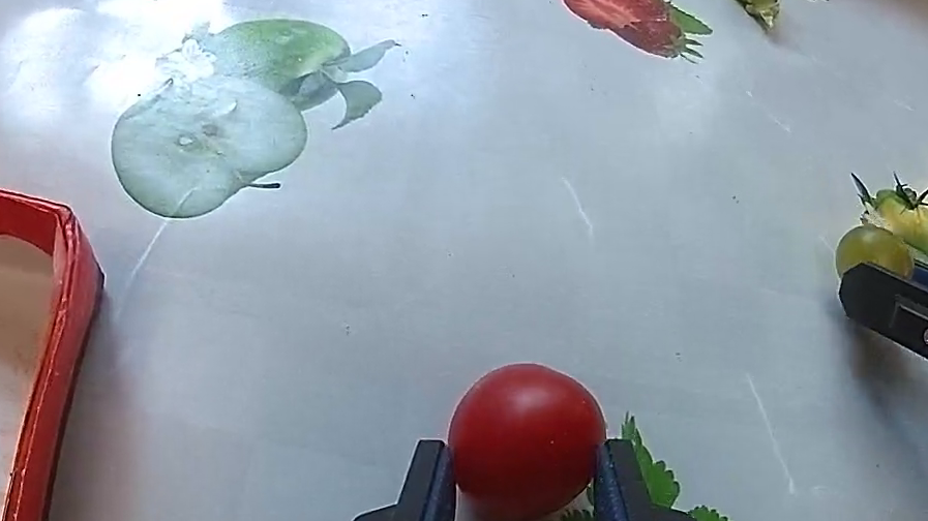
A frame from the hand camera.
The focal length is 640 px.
The width across the tomato near column 528, row 426 works out to 3.2 centimeters.
The z-distance from the camera to the tomato near column 528, row 426 is 12.1 centimeters.
Seen from the camera, the green fruit near column 866, row 244 lies at a depth of 19.0 centimeters.
